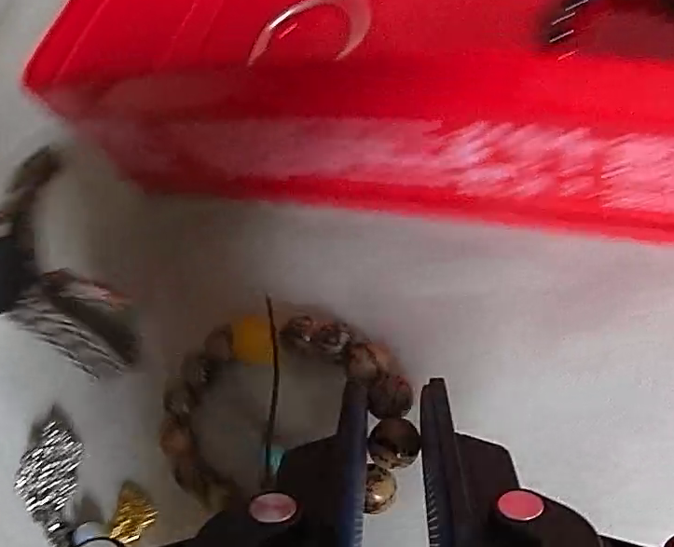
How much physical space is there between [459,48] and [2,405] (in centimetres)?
23.1

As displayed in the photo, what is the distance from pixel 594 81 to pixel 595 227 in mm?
58

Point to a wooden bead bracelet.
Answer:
(337,337)

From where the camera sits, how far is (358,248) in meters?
0.169

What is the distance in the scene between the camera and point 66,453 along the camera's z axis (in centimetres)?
18.8

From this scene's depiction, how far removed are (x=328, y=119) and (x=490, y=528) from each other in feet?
0.303

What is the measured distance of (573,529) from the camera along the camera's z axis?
6.9 cm

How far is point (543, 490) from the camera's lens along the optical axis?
4.89 inches

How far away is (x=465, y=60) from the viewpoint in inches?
3.73

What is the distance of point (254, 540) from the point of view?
0.073m

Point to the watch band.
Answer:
(72, 315)

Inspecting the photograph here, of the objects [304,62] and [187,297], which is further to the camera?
[187,297]

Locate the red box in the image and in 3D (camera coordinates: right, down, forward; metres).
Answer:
[486,166], at (0.034, -0.024, 0.125)

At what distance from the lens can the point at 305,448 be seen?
0.096 meters

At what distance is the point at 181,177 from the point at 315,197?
52mm

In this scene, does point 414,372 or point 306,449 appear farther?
point 414,372

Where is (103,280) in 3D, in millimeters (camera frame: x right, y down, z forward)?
(-91, 3, 209)

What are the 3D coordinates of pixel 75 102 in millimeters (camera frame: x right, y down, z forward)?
(-82, -51, 158)

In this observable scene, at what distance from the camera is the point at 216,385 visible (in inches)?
6.76

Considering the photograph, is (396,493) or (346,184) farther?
(346,184)
